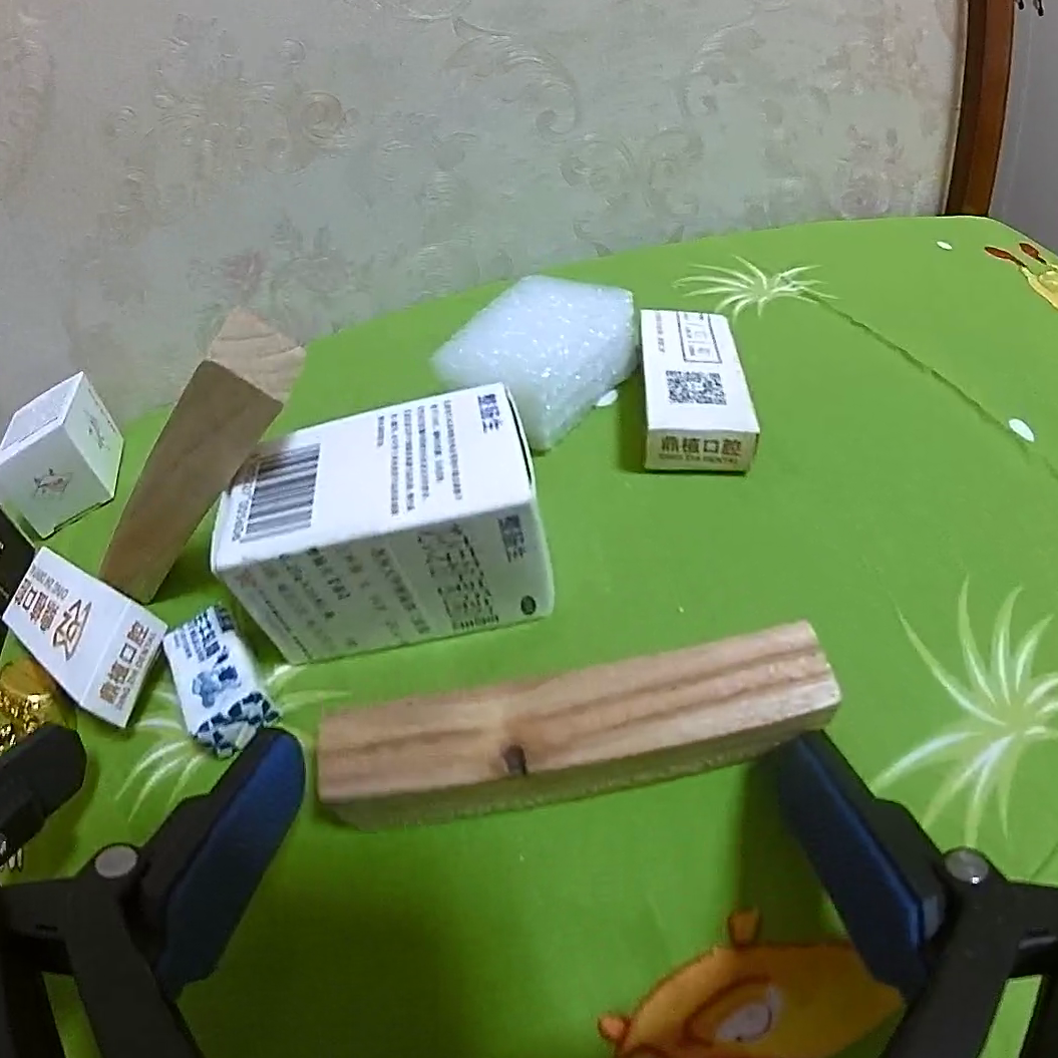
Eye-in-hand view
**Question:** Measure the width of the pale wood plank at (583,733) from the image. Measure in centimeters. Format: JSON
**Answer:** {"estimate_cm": 2.3}

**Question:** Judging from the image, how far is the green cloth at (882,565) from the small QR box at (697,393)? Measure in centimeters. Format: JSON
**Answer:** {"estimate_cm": 6.9}

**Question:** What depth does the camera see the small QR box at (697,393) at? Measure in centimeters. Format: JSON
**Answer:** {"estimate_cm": 16.4}

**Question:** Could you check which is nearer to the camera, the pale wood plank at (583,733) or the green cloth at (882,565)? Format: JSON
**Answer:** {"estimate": "pale wood plank"}

